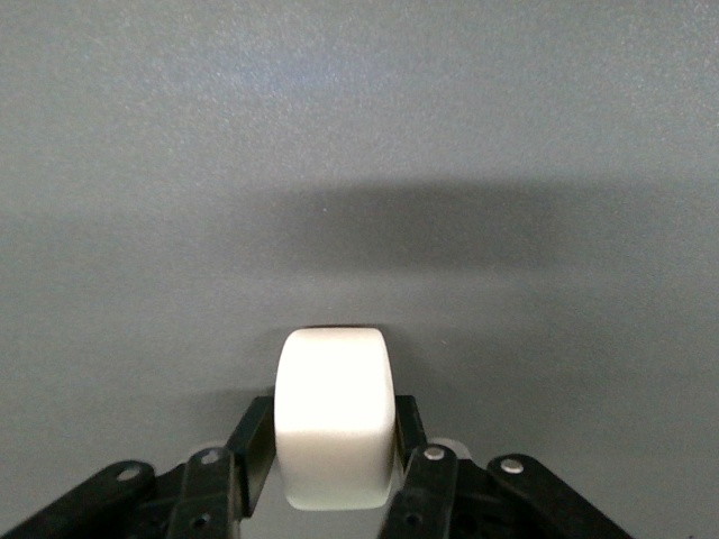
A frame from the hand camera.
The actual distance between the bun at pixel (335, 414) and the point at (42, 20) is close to 5.8 inches.
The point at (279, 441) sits 5.1 inches from the camera.
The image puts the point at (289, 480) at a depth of 5.2 inches.
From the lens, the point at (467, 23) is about 5.1 inches away.
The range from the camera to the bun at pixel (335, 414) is 5.0 inches.
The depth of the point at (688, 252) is 5.8 inches.
